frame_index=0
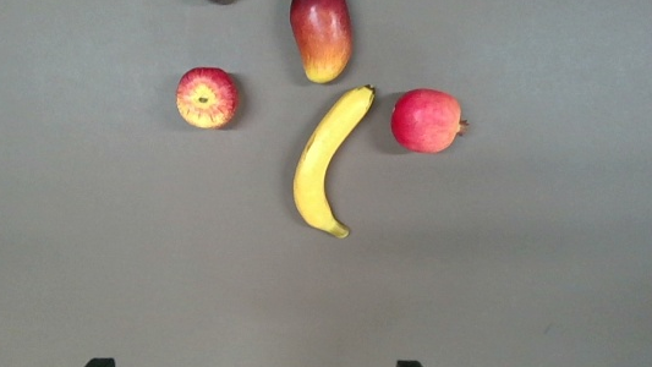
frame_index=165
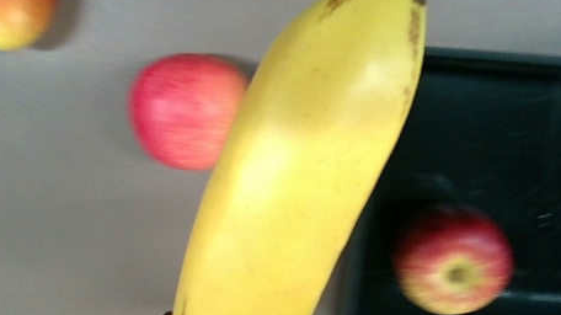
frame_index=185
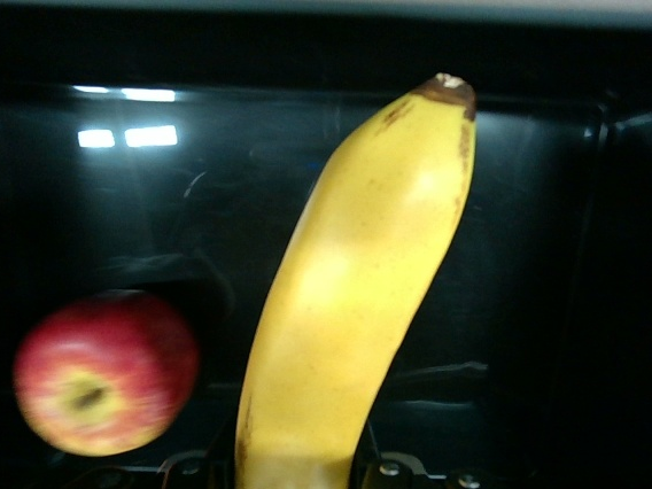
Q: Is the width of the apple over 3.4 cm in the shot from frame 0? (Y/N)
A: Y
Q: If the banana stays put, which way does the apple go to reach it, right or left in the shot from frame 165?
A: Left
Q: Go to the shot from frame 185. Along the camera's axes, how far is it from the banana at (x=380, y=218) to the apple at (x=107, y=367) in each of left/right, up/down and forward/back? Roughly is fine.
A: 10 cm left, then 5 cm down, then 7 cm forward
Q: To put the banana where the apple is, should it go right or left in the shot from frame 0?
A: Left
